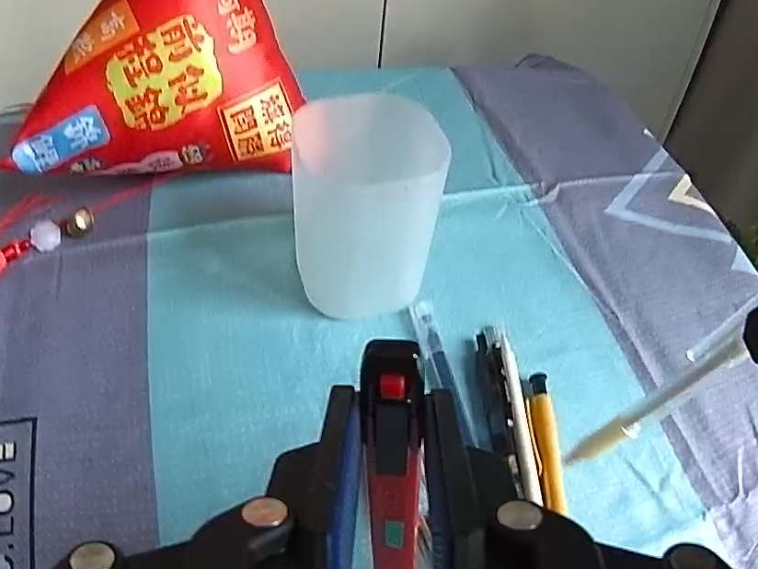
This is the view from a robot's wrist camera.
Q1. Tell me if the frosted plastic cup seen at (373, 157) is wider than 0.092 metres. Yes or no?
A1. no

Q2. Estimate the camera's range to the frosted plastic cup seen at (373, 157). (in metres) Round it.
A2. 0.28 metres

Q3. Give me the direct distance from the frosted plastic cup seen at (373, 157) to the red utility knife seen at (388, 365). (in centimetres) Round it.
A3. 18 centimetres

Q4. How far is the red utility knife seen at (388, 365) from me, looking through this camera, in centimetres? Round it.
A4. 11 centimetres

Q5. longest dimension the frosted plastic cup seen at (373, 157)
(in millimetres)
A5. 112 millimetres

